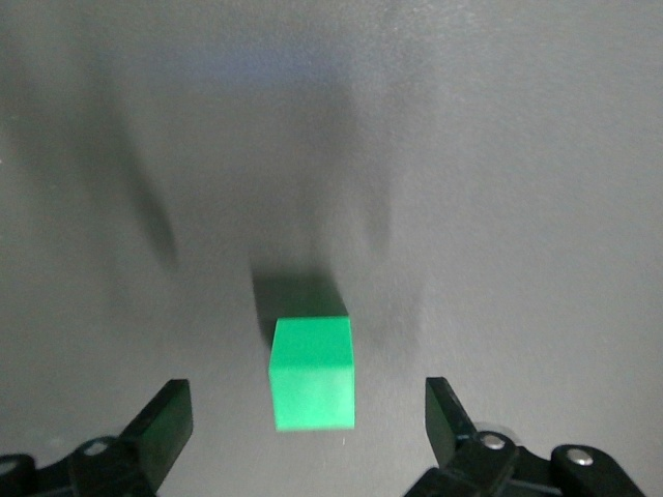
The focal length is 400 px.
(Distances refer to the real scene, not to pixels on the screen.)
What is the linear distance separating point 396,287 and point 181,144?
0.109 m

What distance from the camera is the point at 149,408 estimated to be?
127mm

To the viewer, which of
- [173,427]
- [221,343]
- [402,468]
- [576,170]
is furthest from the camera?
[402,468]

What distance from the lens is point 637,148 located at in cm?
15.9

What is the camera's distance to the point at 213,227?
0.554 ft

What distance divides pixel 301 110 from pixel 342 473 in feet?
0.681

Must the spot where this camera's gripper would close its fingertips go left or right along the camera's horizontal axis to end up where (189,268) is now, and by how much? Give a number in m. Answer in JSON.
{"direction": "left", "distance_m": 0.054}

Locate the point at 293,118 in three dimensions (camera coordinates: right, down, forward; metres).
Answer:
(-0.015, -0.051, 0.151)

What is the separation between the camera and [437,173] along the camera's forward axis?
0.161 metres

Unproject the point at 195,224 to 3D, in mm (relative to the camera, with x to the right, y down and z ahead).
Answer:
(-58, -12, 168)

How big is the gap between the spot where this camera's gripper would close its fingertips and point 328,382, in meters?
0.012

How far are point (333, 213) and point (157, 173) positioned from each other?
7.2cm

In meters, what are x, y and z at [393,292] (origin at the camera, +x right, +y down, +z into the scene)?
(0.027, 0.018, 0.186)

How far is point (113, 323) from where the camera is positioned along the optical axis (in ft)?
0.619

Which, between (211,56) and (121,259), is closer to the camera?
(211,56)

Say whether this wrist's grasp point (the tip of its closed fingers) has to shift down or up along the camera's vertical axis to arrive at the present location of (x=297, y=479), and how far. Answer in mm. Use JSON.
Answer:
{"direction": "down", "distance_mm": 75}

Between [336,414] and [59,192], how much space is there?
0.482 feet

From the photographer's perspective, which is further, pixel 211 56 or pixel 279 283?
pixel 279 283

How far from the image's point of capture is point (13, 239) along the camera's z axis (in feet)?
0.552

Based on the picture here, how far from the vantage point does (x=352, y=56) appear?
0.142m

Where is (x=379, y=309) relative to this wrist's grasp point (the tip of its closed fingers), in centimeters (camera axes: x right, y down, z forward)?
(3.2, -3.6, 2.5)

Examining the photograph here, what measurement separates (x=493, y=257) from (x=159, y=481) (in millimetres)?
153

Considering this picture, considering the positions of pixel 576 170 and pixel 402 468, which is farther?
pixel 402 468

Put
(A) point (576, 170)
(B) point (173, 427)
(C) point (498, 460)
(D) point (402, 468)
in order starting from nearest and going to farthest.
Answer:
1. (C) point (498, 460)
2. (B) point (173, 427)
3. (A) point (576, 170)
4. (D) point (402, 468)

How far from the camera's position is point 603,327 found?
0.198 m

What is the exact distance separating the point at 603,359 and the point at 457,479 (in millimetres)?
168

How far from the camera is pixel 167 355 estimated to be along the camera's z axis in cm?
19.8
